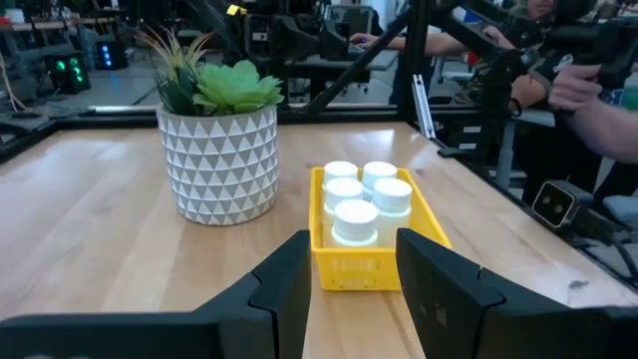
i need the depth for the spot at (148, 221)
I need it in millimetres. 376
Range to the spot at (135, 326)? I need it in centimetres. 3.5
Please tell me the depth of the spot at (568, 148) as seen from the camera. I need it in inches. 51.8
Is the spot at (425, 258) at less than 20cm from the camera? yes
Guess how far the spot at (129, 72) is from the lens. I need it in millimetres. 4774
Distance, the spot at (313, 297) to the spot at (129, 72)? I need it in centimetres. 560.8
